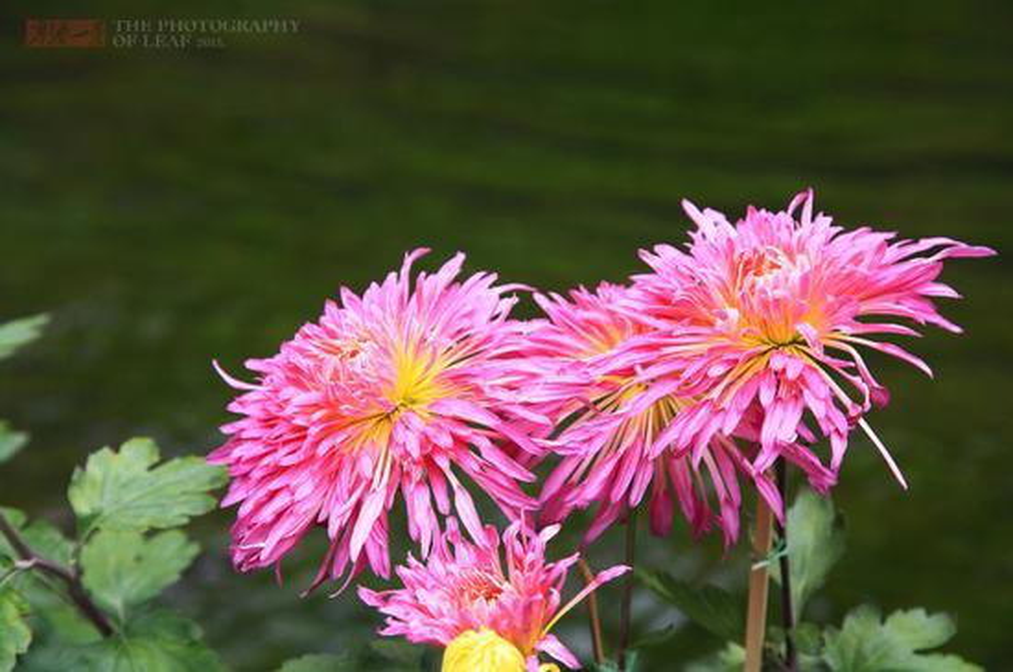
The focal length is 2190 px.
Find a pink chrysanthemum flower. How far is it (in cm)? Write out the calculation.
Position in the image: (783, 324)
Edge pixels: (643, 365), (989, 254)
Span in the image = sqrt((989 - 643)**2 + (365 - 254)**2) = 363 px
Real span ~ 11.6 cm
Distance = focal length * real span / span in the image = 2190 * 11.6 / 363 = 70.0 cm
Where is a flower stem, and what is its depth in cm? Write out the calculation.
Position in the image: (628, 590)
Edge pixels: (621, 669), (634, 509)
Span in the image = sqrt((634 - 621)**2 + (669 - 509)**2) = 161 px
Real span ~ 5.6 cm
Distance = focal length * real span / span in the image = 2190 * 5.6 / 161 = 76.2 cm
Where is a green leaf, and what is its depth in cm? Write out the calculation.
Position in the image: (140, 488)
Edge pixels: (69, 494), (223, 481)
Span in the image = sqrt((223 - 69)**2 + (494 - 481)**2) = 155 px
Real span ~ 6.3 cm
Distance = focal length * real span / span in the image = 2190 * 6.3 / 155 = 89.0 cm
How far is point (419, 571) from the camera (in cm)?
69.4
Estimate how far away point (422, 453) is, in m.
0.72
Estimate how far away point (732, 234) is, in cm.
72.7
